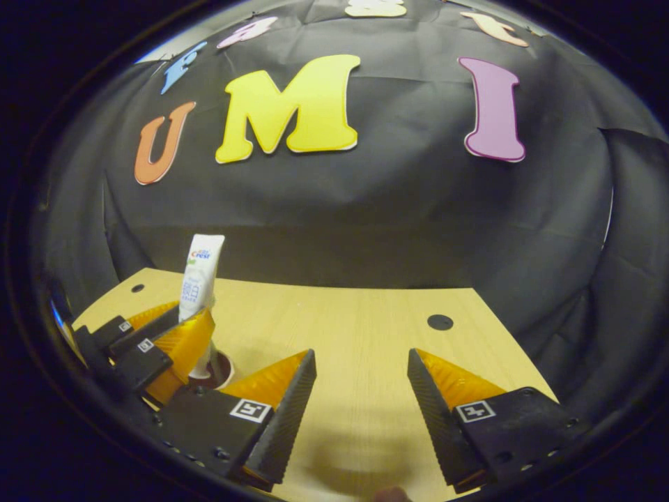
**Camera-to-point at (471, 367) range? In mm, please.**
239 mm from the camera.

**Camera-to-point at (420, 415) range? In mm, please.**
180 mm from the camera.

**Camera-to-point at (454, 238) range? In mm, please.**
438 mm from the camera.

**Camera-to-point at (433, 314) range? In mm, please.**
384 mm from the camera.

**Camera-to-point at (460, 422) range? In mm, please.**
49 mm from the camera.

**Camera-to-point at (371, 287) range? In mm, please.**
512 mm from the camera.

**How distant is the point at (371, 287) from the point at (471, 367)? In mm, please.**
Approximately 306 mm.

